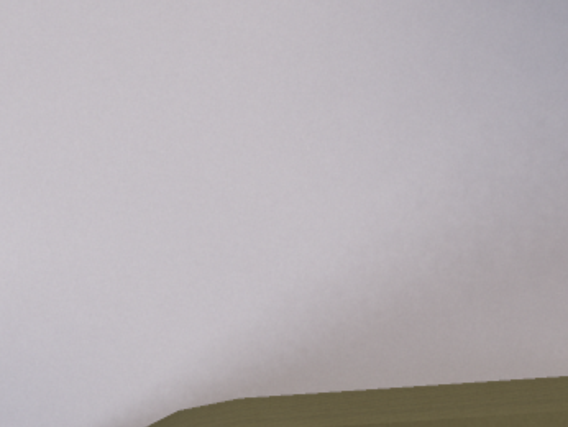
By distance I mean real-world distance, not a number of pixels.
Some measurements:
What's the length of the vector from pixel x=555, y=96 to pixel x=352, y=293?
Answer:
4.5 centimetres.
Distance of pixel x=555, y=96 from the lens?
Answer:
11.3 centimetres.
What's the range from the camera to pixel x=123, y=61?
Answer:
10.3 centimetres.
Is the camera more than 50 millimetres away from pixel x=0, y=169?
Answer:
Yes.
